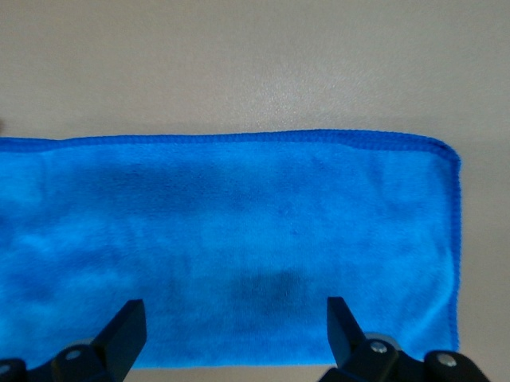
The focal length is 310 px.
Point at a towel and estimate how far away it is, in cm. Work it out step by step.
Pixel: (232, 247)
Endpoints: (244, 134), (244, 365)
Size in the image = 365 - 134 = 231 px
Real size ~ 14.5 cm
Distance = focal length * real size / size in the image = 310 * 14.5 / 231 = 19.5 cm
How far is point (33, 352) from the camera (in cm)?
19.0
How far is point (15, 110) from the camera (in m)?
0.18
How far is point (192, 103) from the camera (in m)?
0.18
